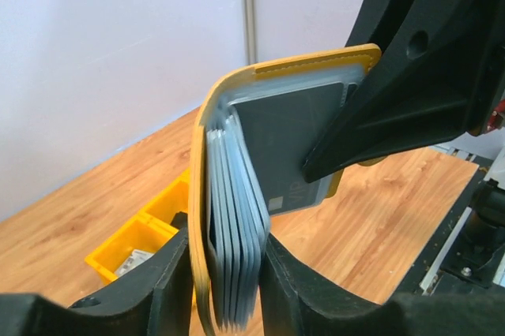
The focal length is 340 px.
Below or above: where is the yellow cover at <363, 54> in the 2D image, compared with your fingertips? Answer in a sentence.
The yellow cover at <363, 54> appears above the fingertips in the 2D image.

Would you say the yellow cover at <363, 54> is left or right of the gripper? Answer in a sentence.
Pretty sure it's right.

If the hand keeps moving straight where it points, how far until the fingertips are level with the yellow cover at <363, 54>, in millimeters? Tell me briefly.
Approx. 58 mm.

